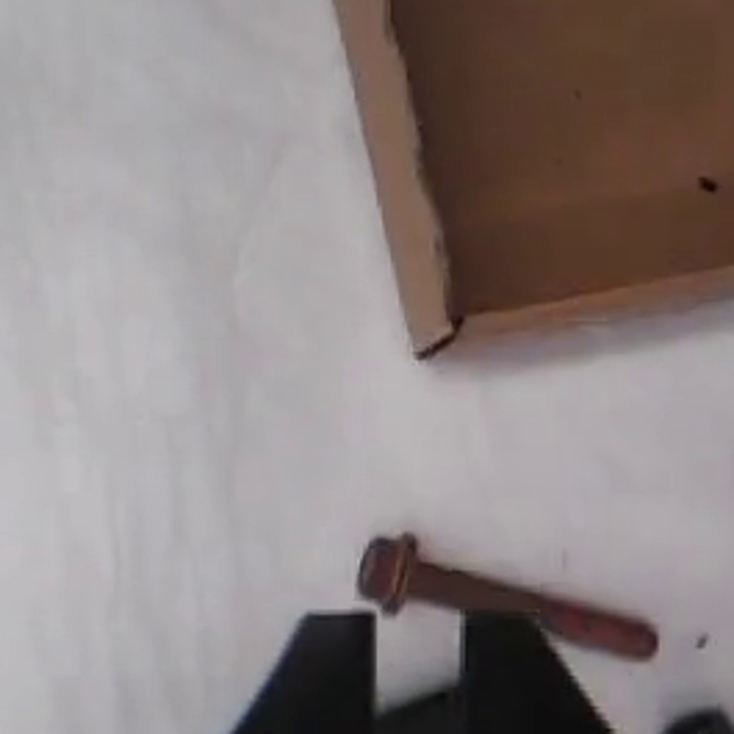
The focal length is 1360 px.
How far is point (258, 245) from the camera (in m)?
0.33
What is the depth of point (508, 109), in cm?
33.9
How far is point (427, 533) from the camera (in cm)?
32.2
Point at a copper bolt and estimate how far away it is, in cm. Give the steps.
Position in the image: (397, 577)
Edge pixels: (362, 566), (645, 621)
Span in the image = sqrt((645 - 362)^2 + (621 - 566)^2) = 288 px
Physical span ≈ 6.7 cm
Depth = focal length * physical span / span in the image = 1360 * 6.7 / 288 = 31.6 cm
